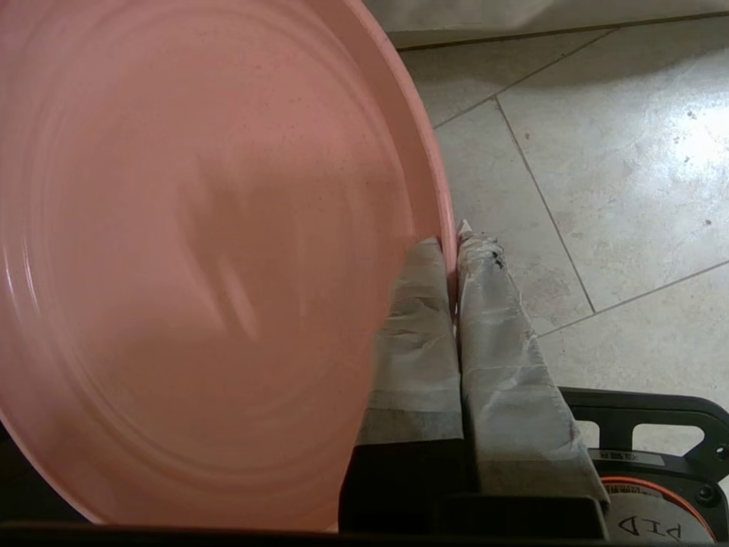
By my estimate, the spot at pixel (235, 451) is 19 cm from the camera.
By my estimate, the tiled floor near (682, 190) is 59 cm from the camera.
By my estimate, the spot at pixel (132, 172) is 19 cm from the camera.
By my estimate, the spot at pixel (20, 140) is 18 cm from the camera.
By my estimate, the spot at pixel (151, 394) is 20 cm from the camera.
